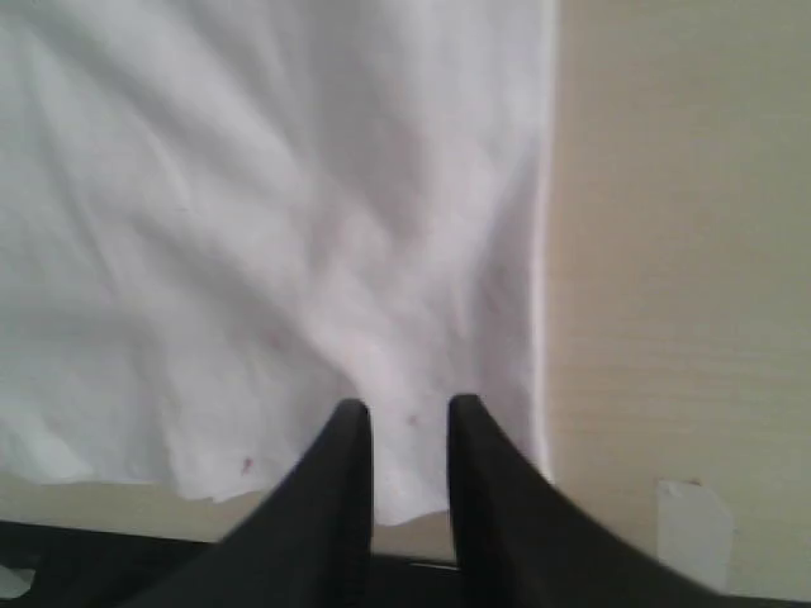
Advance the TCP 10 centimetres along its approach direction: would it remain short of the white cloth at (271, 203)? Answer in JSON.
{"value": false}
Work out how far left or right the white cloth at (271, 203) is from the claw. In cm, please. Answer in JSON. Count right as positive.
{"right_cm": -3.1}
